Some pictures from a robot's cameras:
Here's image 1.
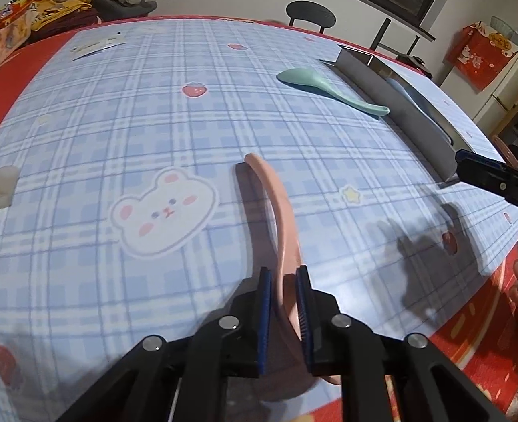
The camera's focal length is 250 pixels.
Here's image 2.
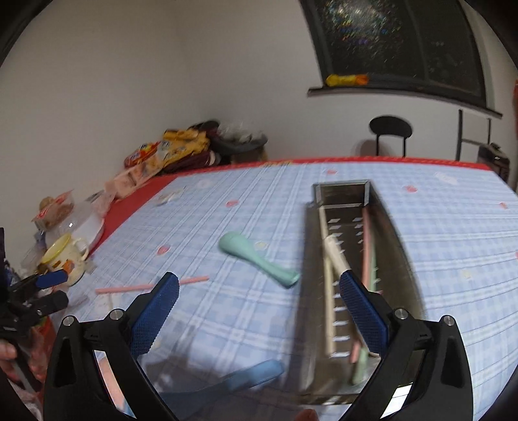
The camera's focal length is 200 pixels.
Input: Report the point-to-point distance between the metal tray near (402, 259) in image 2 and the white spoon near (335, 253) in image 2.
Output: 78 mm
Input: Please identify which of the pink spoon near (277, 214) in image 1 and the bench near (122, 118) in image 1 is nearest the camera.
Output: the pink spoon
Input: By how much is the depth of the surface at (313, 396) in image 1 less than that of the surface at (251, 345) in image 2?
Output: 59 mm
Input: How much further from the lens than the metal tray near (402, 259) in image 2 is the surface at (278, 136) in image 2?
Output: 1047 mm
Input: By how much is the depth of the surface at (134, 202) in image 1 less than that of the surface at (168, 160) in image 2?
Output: 670 mm
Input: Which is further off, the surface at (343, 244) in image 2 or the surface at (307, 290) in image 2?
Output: the surface at (343, 244) in image 2
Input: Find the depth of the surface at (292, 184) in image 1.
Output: 176 mm
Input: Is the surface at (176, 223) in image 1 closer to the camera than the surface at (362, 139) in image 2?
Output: yes
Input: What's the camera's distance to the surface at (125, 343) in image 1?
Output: 95 mm
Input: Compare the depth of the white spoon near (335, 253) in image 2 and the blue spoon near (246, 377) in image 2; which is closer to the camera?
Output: the blue spoon
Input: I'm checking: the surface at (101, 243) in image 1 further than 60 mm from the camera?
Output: yes
